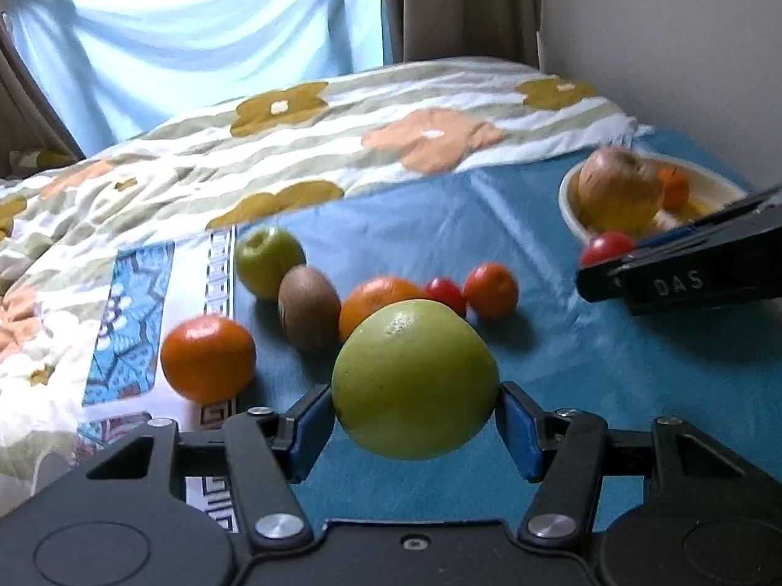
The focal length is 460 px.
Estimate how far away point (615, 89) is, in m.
1.185
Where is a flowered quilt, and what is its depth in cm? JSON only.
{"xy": [51, 269], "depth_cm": 75.2}
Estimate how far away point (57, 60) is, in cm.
109.5
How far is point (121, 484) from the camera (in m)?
0.064
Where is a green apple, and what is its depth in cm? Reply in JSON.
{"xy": [415, 380], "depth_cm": 12.6}
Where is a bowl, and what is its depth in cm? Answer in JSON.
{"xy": [710, 190], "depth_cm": 37.7}
